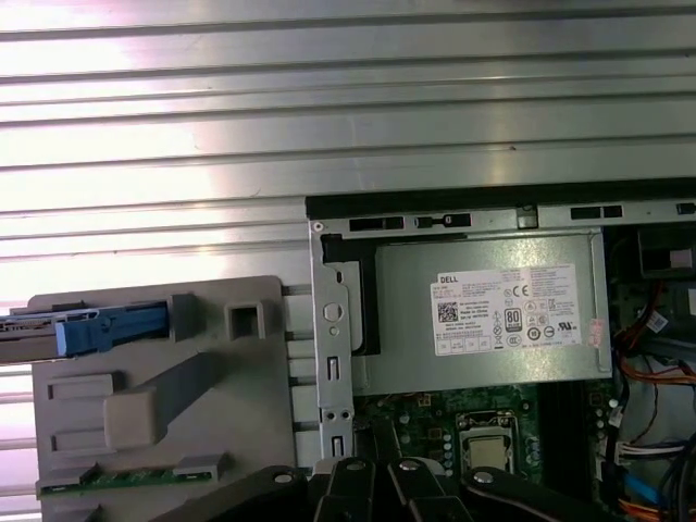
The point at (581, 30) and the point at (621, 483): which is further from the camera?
the point at (581, 30)
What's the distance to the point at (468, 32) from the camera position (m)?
roughly 0.391 metres
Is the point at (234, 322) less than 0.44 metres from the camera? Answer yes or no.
yes
